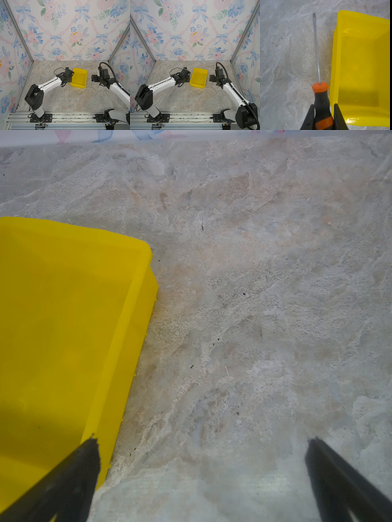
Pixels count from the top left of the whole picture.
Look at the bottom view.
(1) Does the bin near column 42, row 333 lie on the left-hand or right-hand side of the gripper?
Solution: Left, no doubt.
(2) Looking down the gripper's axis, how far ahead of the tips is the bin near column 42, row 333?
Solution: Looks like 18.3 centimetres.
